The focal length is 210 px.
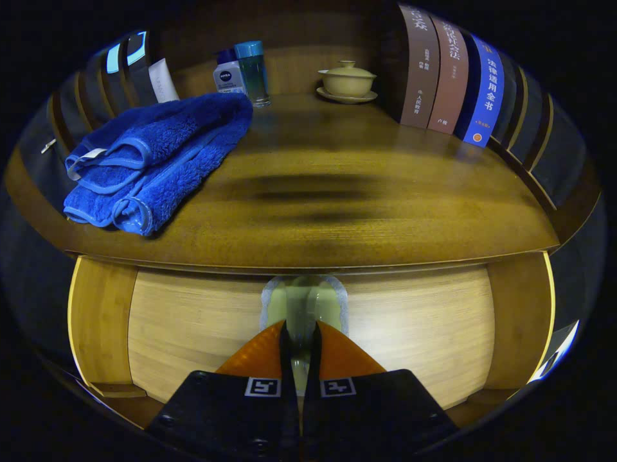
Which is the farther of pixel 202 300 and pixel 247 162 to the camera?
pixel 202 300

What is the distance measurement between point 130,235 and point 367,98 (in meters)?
0.320

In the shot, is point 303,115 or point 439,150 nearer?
point 439,150

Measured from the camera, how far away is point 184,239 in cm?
11.4

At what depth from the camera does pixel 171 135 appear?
111 mm

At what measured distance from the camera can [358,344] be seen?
0.173m

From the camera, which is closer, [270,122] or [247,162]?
[247,162]

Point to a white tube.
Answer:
(164, 79)

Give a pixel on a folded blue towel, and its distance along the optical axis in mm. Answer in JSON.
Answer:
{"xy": [154, 160], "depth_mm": 107}

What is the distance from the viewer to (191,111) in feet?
0.410

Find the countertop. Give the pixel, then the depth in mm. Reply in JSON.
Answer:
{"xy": [350, 205], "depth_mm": 123}

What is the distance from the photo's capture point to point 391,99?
206 mm

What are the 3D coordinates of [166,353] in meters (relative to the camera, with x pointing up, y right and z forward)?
(-0.166, -0.170, 0.163)

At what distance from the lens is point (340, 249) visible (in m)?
0.105

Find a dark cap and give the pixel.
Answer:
[227,56]

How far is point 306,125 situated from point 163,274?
269 millimetres

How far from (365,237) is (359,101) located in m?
0.246

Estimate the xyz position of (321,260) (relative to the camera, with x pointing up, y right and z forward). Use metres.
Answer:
(-0.017, 0.006, 0.102)

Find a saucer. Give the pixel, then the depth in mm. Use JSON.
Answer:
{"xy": [348, 99], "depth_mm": 231}

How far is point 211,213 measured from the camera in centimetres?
12.5

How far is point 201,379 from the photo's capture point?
52mm

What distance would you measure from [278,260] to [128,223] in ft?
0.395

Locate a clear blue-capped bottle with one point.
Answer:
(254, 71)
